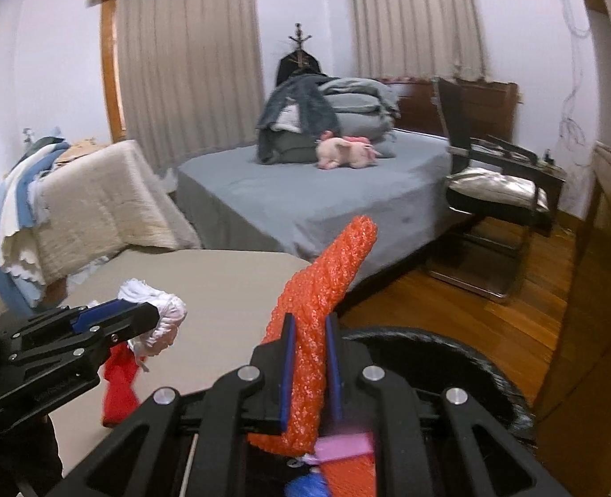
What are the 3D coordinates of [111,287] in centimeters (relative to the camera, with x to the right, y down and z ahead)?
(-45.2, 8.8, 51.3)

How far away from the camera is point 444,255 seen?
131.5 centimetres

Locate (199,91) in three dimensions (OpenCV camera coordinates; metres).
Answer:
(-1.018, -1.502, 2.149)

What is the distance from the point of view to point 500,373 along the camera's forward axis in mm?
237

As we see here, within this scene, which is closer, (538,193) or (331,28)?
(538,193)

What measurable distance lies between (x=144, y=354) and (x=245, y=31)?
3049 millimetres

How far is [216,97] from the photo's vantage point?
227.5cm

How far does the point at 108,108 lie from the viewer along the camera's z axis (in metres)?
1.735

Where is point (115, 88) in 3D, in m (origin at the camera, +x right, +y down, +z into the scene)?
(-1.713, -1.451, 1.687)

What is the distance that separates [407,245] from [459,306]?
357 millimetres

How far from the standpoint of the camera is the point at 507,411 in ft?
0.653

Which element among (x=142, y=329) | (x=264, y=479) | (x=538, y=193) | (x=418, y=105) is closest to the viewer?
(x=142, y=329)

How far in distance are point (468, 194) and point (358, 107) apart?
75.7cm

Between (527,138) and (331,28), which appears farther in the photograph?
(331,28)

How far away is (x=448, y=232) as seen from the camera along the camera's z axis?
141.1cm

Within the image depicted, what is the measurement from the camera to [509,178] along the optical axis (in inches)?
37.31

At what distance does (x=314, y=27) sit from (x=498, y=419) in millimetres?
3616

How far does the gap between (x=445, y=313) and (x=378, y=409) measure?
43.70 inches

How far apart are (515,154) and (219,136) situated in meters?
2.490

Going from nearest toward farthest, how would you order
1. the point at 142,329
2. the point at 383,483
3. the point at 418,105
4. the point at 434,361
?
1. the point at 383,483
2. the point at 142,329
3. the point at 434,361
4. the point at 418,105

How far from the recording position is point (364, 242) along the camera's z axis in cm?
16.2

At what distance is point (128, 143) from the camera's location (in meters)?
0.560

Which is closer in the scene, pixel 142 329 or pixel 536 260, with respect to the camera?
pixel 142 329
